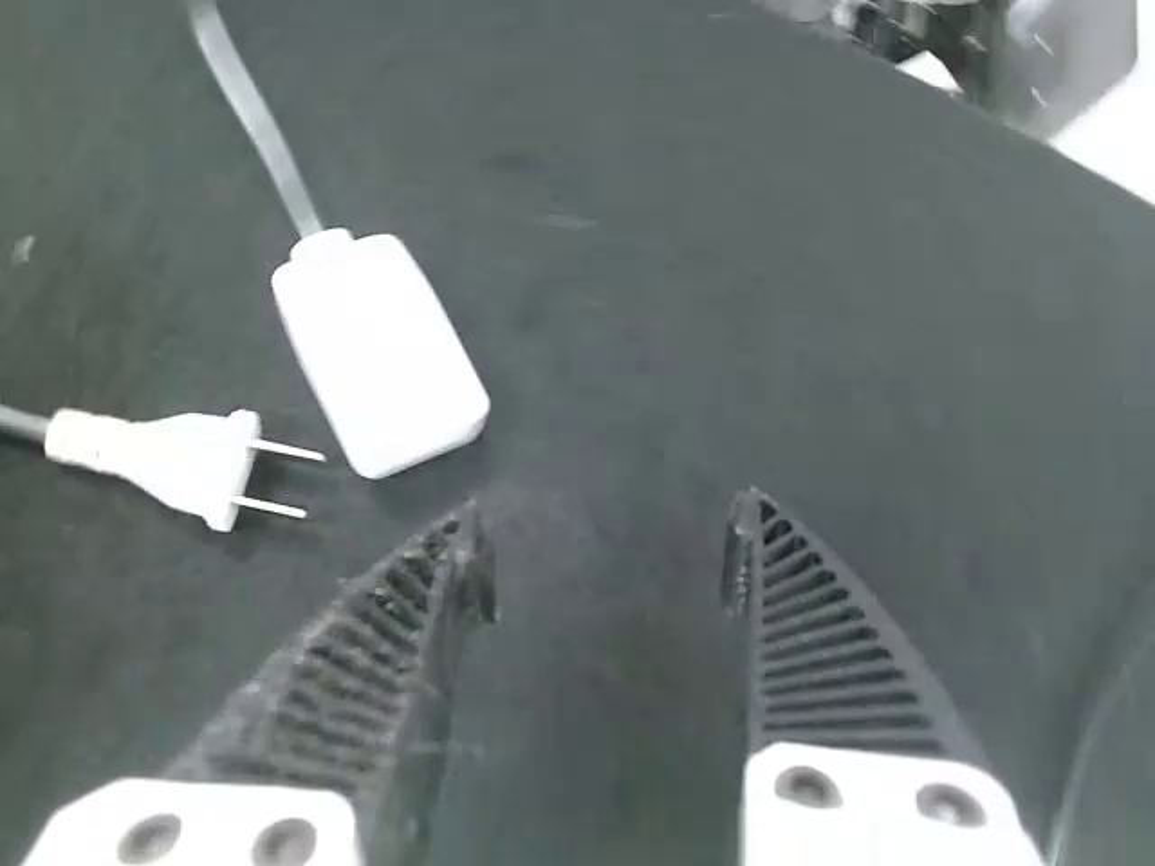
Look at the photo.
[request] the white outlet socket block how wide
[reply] 3.3 cm
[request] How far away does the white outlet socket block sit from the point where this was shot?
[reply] 17.5 cm
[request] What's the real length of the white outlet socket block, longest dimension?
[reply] 5.6 cm
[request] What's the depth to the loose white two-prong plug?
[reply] 16.7 cm
